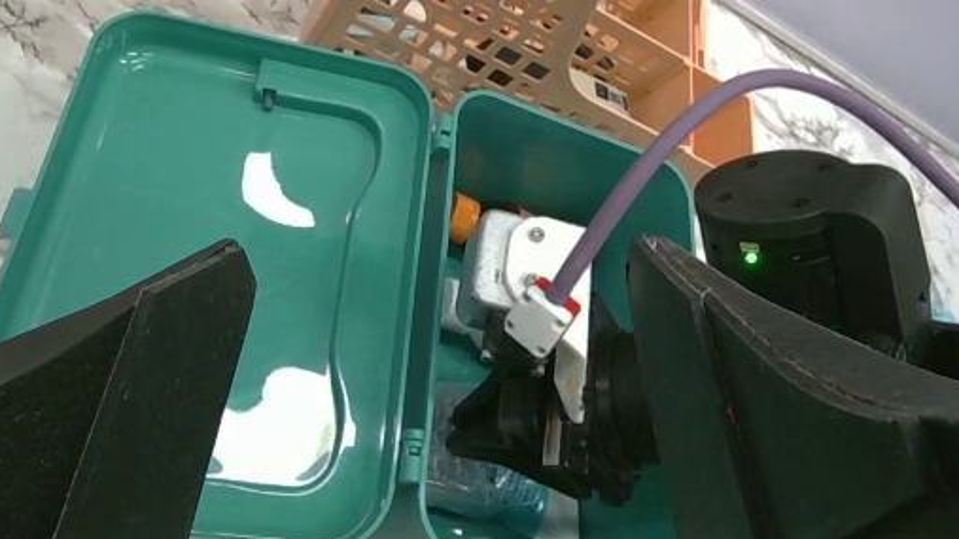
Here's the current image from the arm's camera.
[request] Say the depth of the box at (657, 218). (in cm) A rough figure will do. Don't use digits.
[reply] forty-four centimetres
[request] What lateral correction lines the TCP up with the box at (657, 218) (cm)? A rough figure will do. Don't use digits.
[reply] right by twelve centimetres
